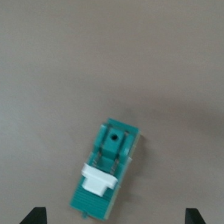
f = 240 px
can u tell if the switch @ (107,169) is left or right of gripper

left

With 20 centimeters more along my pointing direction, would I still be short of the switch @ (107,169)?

no

